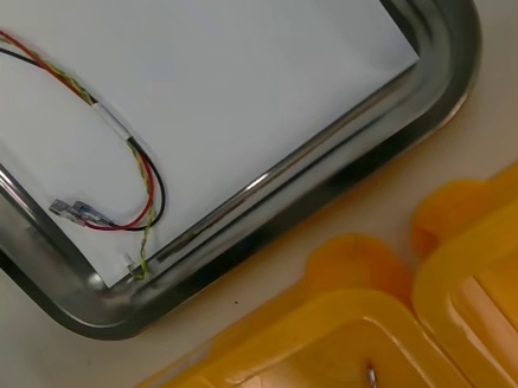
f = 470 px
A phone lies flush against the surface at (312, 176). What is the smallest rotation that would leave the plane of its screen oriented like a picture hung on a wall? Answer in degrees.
About 14 degrees.
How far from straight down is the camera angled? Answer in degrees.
About 23 degrees.
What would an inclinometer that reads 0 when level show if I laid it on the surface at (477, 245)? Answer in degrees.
About 2 degrees.
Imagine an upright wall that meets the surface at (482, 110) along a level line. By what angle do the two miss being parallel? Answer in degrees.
About 90 degrees.
